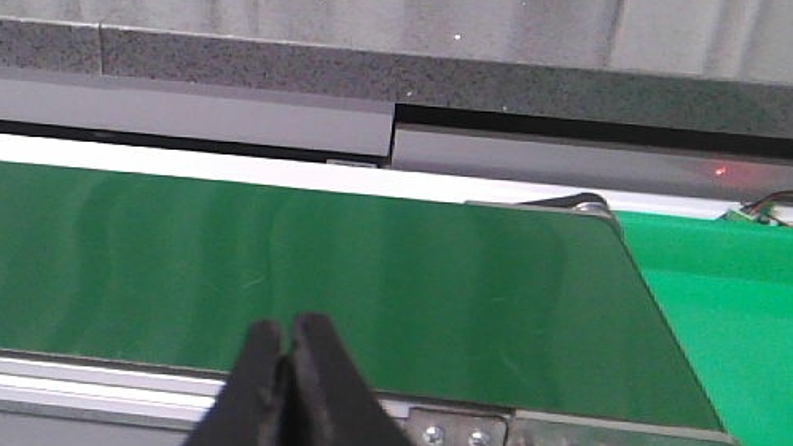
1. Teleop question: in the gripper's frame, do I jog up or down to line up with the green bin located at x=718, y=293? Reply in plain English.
To aim directly at the green bin located at x=718, y=293, the end effector must shift, in its own frame, down.
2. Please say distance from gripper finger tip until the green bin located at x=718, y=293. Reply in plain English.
The distance from the fingertips to the green bin located at x=718, y=293 is 43.8 centimetres.
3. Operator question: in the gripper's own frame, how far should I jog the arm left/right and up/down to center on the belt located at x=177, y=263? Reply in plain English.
The alignment correction needed for the belt located at x=177, y=263 in the gripper frame is 5.1 centimetres left and 9.1 centimetres down.
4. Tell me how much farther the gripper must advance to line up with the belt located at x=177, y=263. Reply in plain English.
Ignoring sideways offset, the belt located at x=177, y=263 is ahead of the fingertips along the approach axis by 20.9 centimetres.
